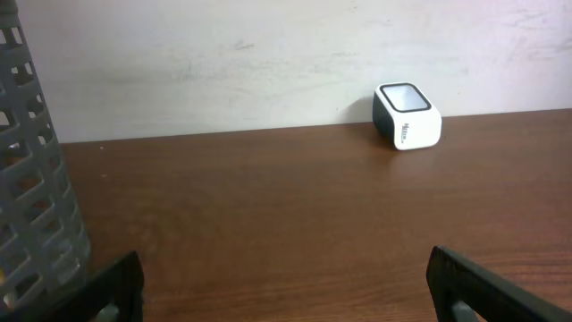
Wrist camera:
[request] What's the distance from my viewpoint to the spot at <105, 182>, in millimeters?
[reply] The spot at <105, 182> sits 478 millimeters from the camera.
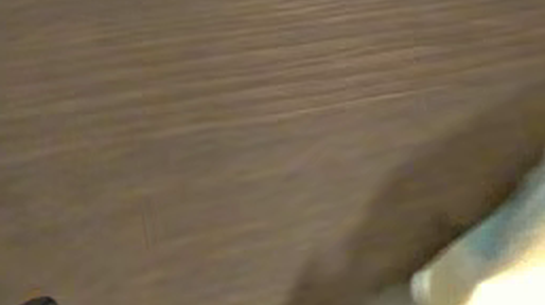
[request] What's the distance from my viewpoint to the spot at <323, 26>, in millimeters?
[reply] The spot at <323, 26> sits 339 millimeters from the camera.
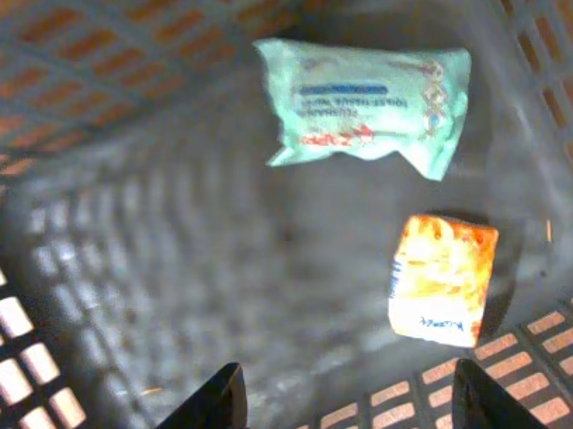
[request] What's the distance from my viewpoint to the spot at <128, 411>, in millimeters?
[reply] The spot at <128, 411> sits 342 millimeters from the camera.
